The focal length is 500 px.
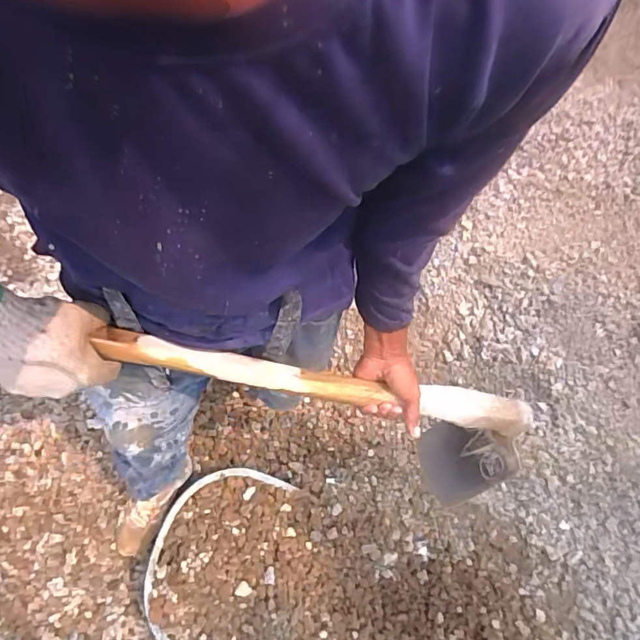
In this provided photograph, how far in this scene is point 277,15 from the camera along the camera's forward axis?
0.197 meters

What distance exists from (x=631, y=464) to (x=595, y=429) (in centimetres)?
11.4

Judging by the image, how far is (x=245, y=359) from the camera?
2.040 ft

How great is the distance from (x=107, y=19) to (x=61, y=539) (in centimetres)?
132.4

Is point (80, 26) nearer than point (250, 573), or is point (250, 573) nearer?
point (80, 26)

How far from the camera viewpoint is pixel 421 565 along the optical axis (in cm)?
127.3

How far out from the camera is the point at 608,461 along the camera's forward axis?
1.225 meters

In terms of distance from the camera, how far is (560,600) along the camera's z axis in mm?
1157

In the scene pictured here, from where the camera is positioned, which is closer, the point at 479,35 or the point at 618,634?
the point at 479,35

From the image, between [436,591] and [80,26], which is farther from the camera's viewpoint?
[436,591]

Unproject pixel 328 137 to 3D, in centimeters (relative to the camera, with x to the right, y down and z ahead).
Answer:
(0.5, -9.7, 26.3)

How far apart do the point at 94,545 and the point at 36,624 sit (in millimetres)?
210

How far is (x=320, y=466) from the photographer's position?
1.366m

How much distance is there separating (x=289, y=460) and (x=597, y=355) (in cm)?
88.7

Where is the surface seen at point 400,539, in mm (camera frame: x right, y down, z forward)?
(207, 565, 1273)

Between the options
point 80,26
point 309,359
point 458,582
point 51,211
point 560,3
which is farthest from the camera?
point 458,582

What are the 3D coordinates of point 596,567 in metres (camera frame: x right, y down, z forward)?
(0.645, 0.578, 1.157)

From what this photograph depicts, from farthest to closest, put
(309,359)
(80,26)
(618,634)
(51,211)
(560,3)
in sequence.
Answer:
(618,634) → (309,359) → (51,211) → (560,3) → (80,26)

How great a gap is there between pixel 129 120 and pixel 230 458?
1225 millimetres

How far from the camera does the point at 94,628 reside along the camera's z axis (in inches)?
46.16

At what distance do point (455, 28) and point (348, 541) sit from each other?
1.241m

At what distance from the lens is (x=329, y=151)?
0.275 meters

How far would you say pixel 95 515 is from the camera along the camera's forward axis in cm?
123.6
